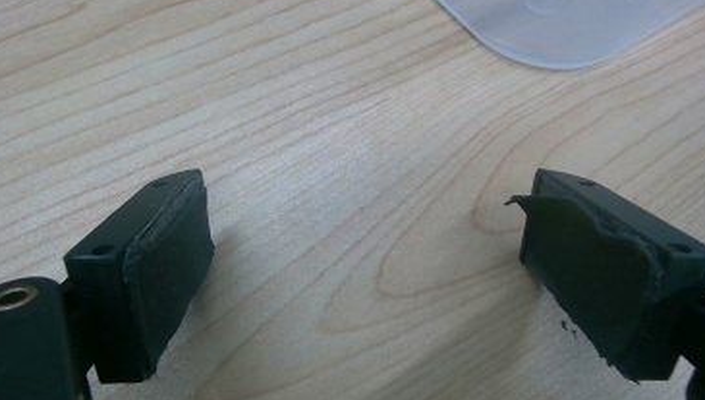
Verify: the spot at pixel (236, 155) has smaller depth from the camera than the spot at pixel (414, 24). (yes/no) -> yes
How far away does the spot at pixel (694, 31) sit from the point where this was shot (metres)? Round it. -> 0.14 m
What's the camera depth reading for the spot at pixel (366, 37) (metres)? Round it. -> 0.13 m
